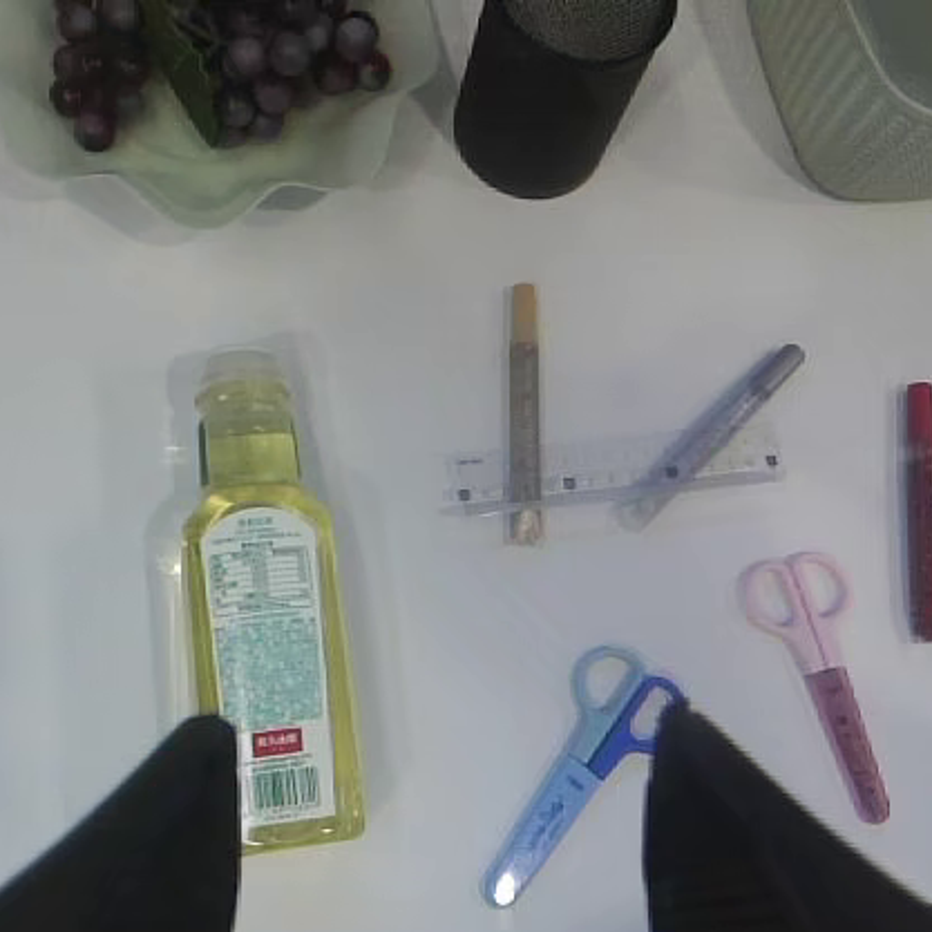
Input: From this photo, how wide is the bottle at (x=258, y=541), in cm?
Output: ~5.6 centimetres
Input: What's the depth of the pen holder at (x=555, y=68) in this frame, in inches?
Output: ~18.4 inches
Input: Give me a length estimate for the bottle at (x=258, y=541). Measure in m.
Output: ~0.199 metres
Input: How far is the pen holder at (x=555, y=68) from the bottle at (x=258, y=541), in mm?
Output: ~236 millimetres
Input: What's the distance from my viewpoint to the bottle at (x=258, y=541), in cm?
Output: ~42.0 centimetres
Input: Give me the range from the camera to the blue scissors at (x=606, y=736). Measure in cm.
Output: ~47.6 centimetres
